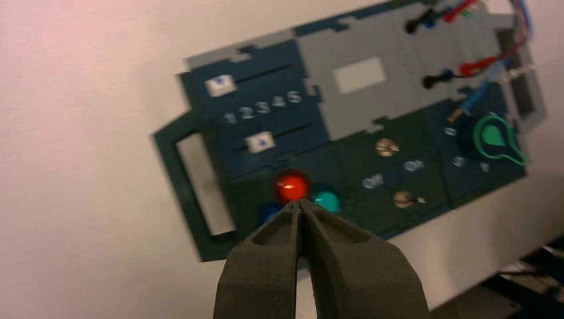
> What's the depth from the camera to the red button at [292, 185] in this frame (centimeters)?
25.2 cm.
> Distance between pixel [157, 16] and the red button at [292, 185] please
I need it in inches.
9.6 in.
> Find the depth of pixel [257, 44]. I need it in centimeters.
25.4 cm.
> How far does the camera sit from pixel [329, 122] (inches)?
10.5 in.
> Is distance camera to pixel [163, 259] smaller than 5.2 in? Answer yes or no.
No.
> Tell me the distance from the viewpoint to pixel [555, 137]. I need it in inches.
16.3 in.
